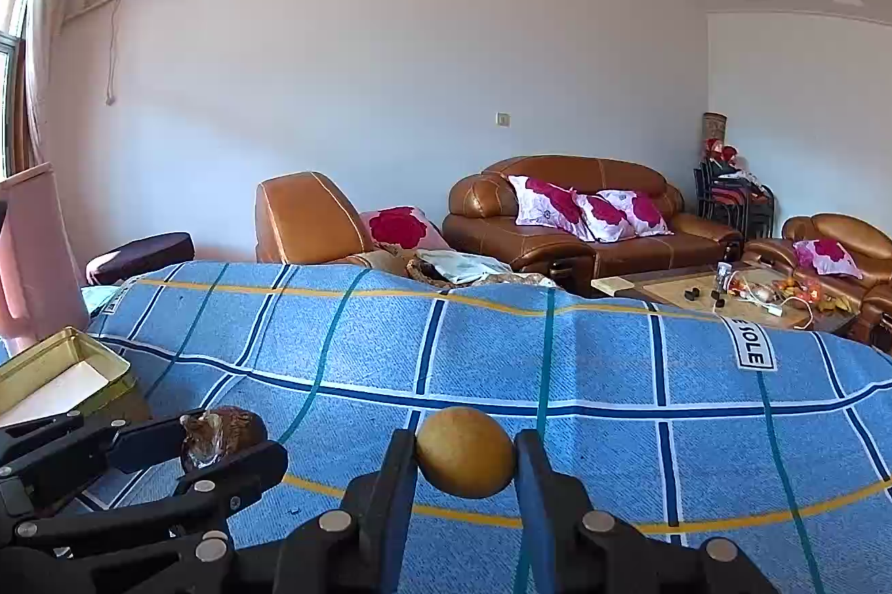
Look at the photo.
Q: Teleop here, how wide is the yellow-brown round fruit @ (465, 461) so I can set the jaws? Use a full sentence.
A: From the image, the width of the yellow-brown round fruit @ (465, 461) is estimated at 2.7cm.
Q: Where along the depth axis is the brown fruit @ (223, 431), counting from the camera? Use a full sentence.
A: The camera is separated from the brown fruit @ (223, 431) by 13.8cm.
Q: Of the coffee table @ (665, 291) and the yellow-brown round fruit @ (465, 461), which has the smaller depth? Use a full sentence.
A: Of the coffee table and the yellow-brown round fruit @ (465, 461), the lower depth value goes to the yellow-brown round fruit.
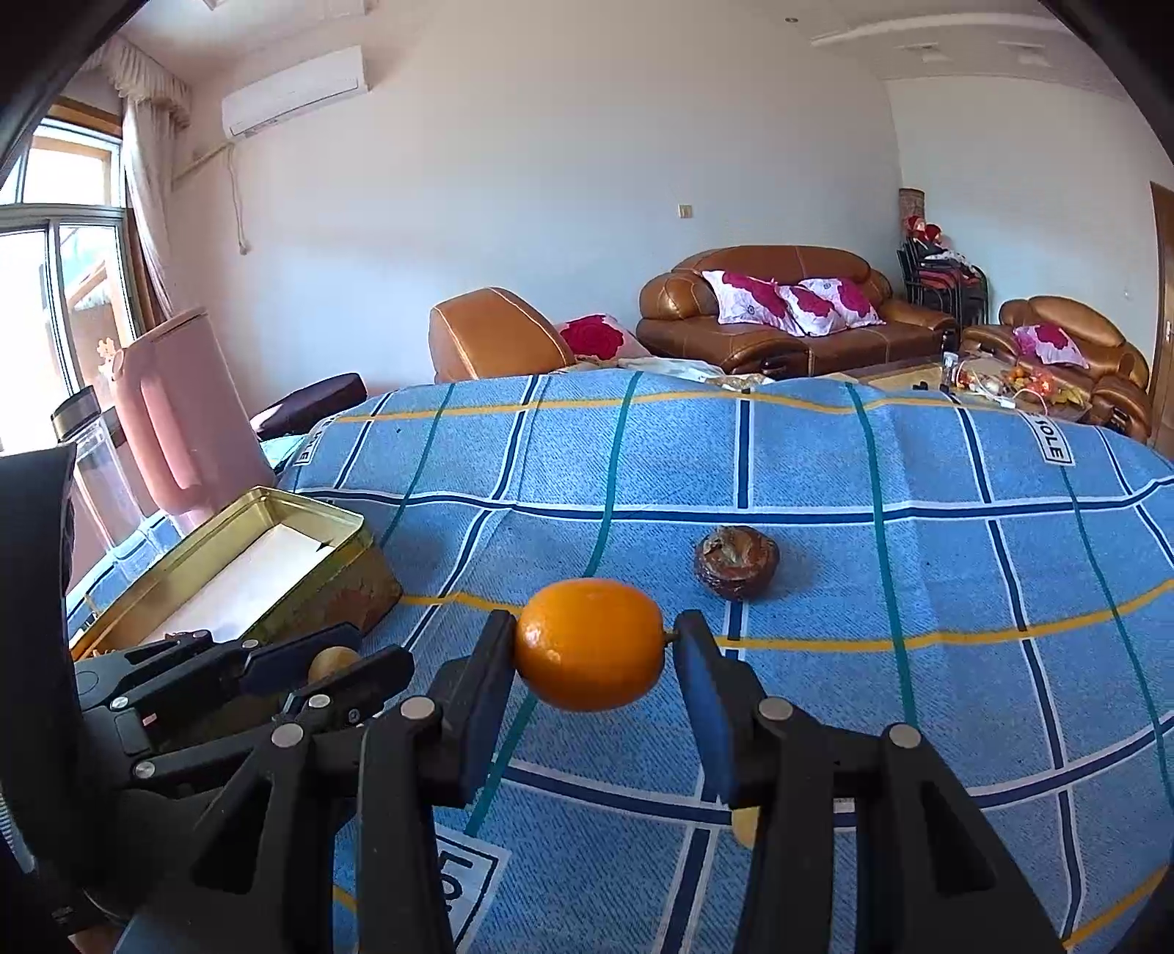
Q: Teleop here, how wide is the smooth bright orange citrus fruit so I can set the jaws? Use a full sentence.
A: From the image, the width of the smooth bright orange citrus fruit is estimated at 3.7cm.
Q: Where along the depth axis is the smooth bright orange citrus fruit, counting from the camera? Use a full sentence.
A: The camera is separated from the smooth bright orange citrus fruit by 10.1cm.
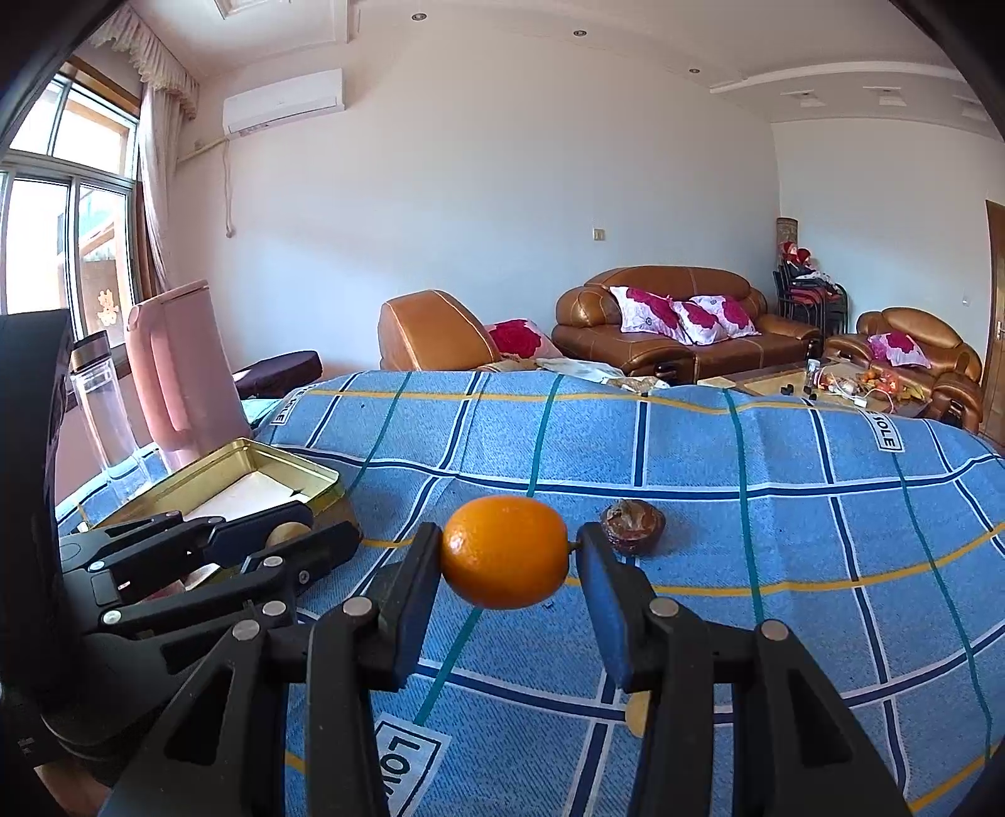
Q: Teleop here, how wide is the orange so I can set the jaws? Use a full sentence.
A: From the image, the width of the orange is estimated at 3.7cm.
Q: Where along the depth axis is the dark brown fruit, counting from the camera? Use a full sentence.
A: The camera is separated from the dark brown fruit by 22.2cm.
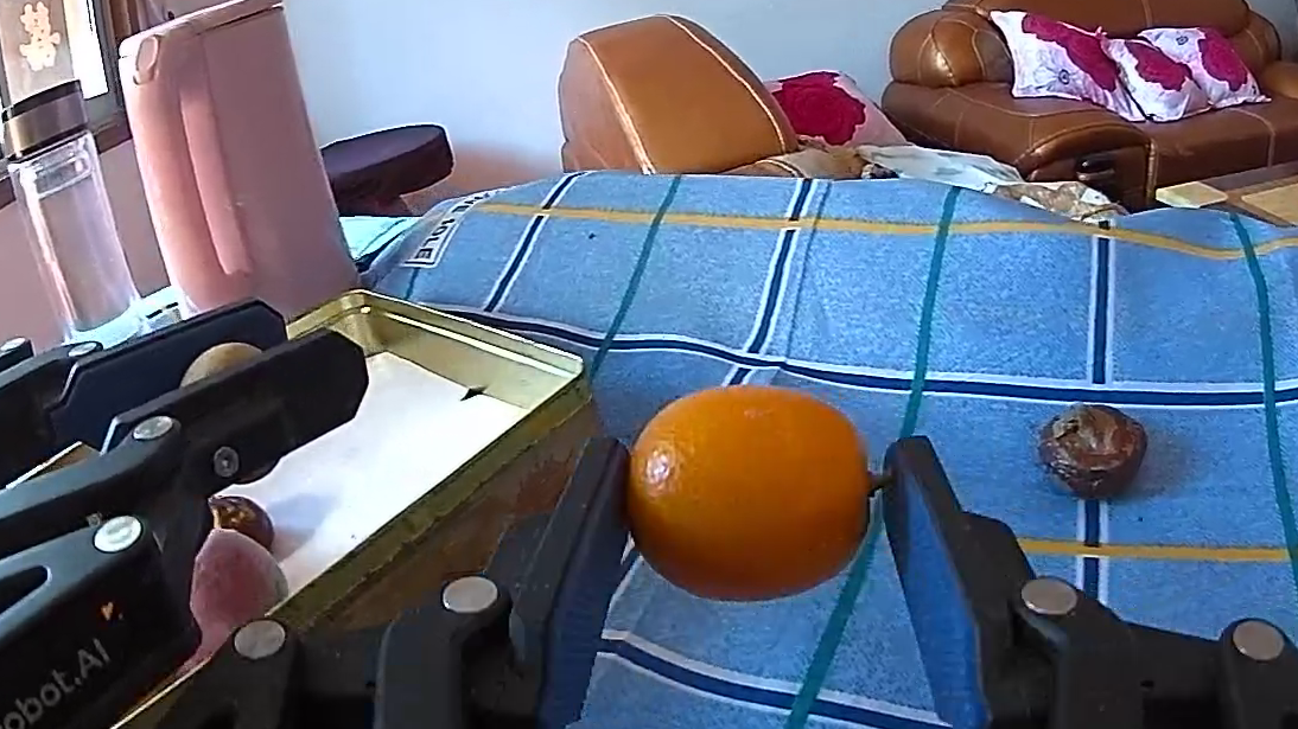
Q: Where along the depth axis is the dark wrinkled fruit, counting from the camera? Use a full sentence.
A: The camera is separated from the dark wrinkled fruit by 23.8cm.
